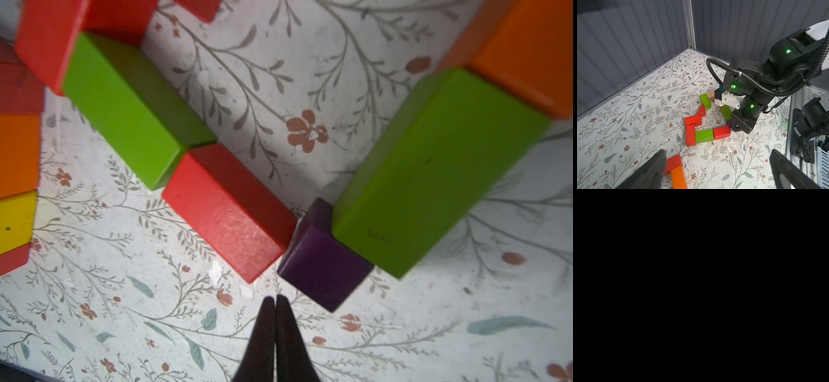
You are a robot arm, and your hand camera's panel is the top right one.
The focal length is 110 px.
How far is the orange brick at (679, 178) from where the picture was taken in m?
Around 0.279 m

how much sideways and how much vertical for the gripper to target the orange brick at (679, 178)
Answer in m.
Left: 0.100 m, then down: 0.223 m

